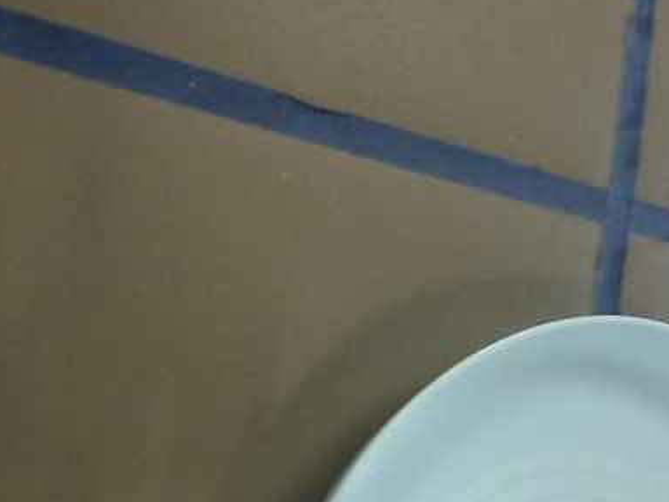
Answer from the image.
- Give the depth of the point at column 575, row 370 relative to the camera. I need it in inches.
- Somewhere near 8.4 inches.
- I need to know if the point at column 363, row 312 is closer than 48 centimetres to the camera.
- yes
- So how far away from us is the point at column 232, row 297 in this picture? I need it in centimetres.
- Looks like 18.6 centimetres.
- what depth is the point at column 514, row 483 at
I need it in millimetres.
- About 209 millimetres.
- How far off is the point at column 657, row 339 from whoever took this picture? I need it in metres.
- Close to 0.215 metres.
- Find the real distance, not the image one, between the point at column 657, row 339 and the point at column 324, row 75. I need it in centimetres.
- roughly 11.1 centimetres
